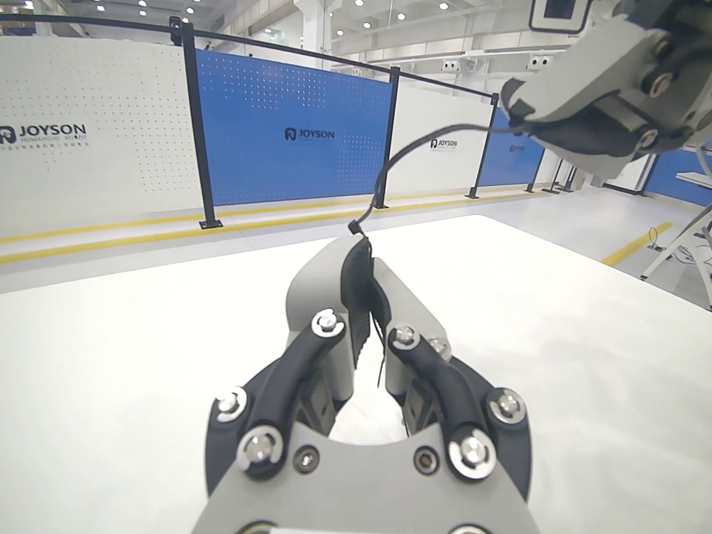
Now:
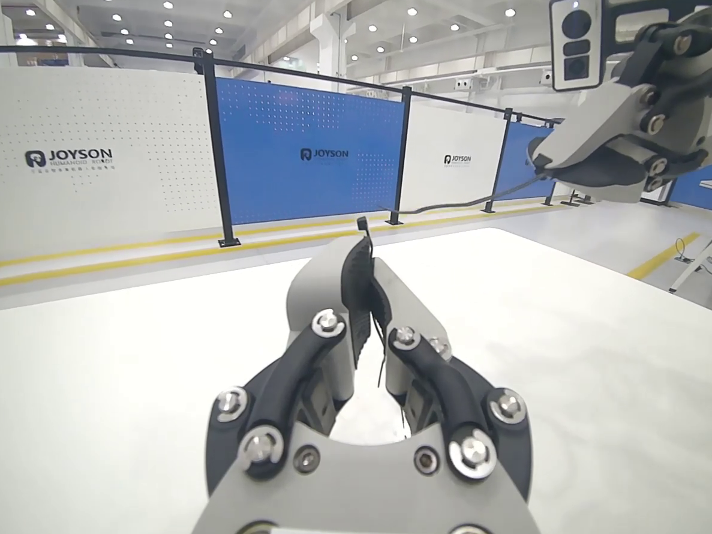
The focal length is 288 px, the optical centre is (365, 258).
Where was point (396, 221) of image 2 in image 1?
[382, 205]
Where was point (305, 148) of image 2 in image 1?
[289, 128]
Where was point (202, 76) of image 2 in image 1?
[181, 48]
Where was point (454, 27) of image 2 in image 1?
[443, 5]
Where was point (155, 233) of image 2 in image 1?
[133, 214]
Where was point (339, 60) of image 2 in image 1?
[324, 35]
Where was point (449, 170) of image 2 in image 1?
[435, 155]
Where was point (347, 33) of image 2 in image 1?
[333, 7]
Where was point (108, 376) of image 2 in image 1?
[107, 362]
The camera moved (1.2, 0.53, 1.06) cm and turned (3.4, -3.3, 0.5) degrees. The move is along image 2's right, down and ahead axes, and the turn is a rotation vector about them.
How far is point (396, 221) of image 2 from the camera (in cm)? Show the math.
Same point in image 1: (382, 205)
Lens distortion: small
Corrected for the turn = (382, 205) rotated by (-3.4, 3.3, -0.5) degrees = (398, 222)
Parallax in x = 398 − 396 = 2 px, too small to triangulate
Estimated depth ≈ 279.2 cm
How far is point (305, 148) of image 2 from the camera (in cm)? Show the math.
Same point in image 1: (289, 128)
Lens distortion: small
Corrected for the turn = (289, 128) rotated by (-3.4, 3.3, -0.5) degrees = (307, 150)
Parallax in x = 307 − 305 = 2 px, too small to triangulate
Estimated depth ≈ 209.9 cm
